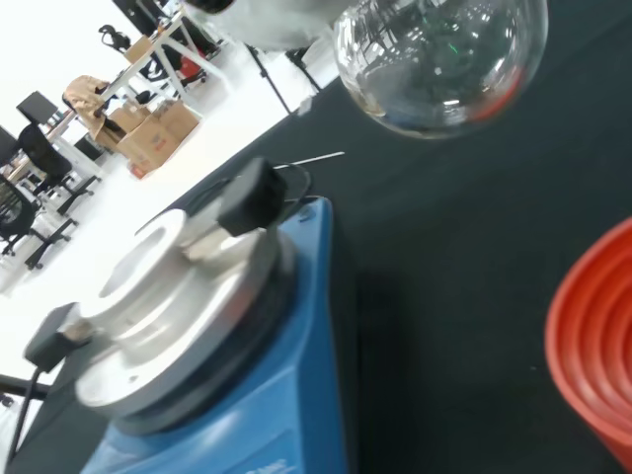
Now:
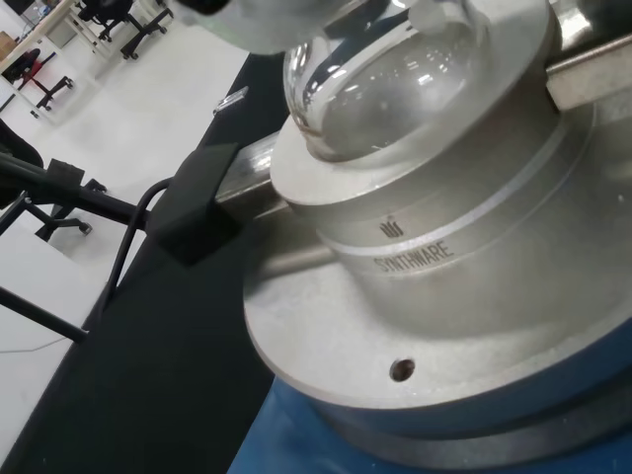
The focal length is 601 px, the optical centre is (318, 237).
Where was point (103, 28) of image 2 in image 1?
[6, 244]
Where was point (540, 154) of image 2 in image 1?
[185, 279]
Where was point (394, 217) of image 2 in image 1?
[128, 316]
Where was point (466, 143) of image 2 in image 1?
[148, 279]
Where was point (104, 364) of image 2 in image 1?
out of view
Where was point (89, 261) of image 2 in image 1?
out of view
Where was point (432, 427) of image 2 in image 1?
[147, 400]
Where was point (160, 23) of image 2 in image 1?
[64, 232]
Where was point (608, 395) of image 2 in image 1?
[214, 369]
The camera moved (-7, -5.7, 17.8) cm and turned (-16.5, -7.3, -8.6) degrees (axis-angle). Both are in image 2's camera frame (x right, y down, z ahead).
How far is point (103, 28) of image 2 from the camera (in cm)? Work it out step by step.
In image 1: (6, 244)
Lens distortion: small
Without the rotation = (6, 244) rotated by (16.5, 7.3, 8.6) degrees = (101, 30)
Disparity in x = 101 - 103 = -2 px, too small to triangulate
Estimated depth: about 561.6 cm
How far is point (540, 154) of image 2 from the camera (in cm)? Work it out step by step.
In image 1: (185, 279)
Lens distortion: small
Without the rotation = (185, 279) rotated by (16.5, 7.3, 8.6) degrees = (270, 90)
Disparity in x = 270 - 540 = -270 px
Pixels from centre = 270 - 318 = -48 px
Depth = (focal length * move right - pixels from centre * move ahead) / disparity = (601 * (-7) - (-48) * 17.8) / (-270) = (-4207 - (-854.4)) / (-270) = -3352.6 / (-270) = 12.4 cm
